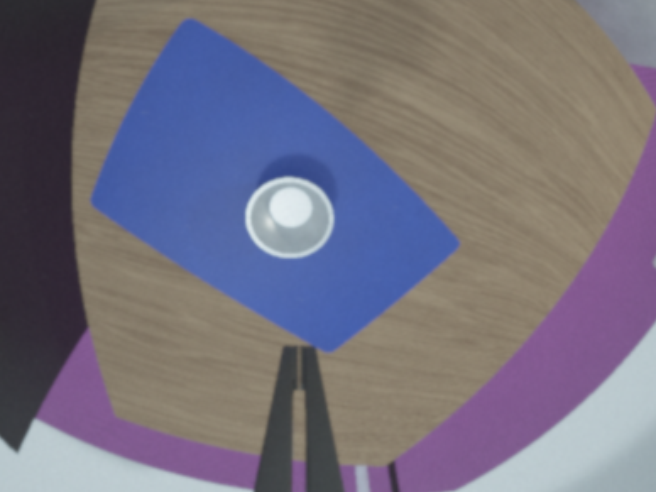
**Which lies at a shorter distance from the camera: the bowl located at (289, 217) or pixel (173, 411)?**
The bowl located at (289, 217)

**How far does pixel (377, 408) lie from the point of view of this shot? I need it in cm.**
54.8cm

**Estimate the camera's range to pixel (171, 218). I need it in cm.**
32.7cm

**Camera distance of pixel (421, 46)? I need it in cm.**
25.7cm

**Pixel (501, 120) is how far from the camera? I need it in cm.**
29.6cm

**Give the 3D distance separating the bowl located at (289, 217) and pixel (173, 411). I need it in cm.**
52.8cm

